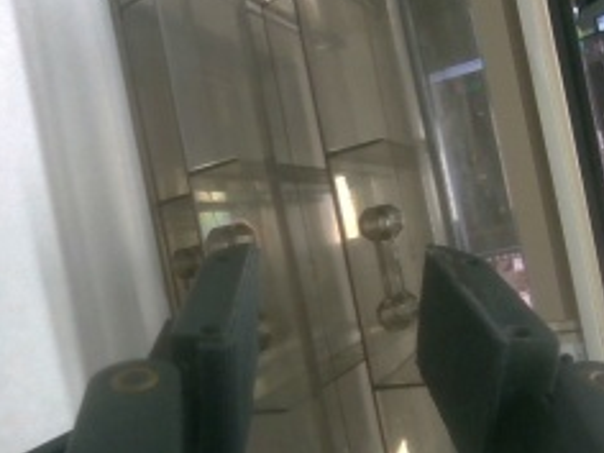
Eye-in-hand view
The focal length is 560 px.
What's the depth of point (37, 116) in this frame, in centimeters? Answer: That's 17 cm.
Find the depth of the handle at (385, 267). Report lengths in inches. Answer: Roughly 6 in.
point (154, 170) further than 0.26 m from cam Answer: No
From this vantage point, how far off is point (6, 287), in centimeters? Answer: Point (6, 287) sits about 15 cm away.
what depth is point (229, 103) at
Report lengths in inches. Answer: About 6 in.
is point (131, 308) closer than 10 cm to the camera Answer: No
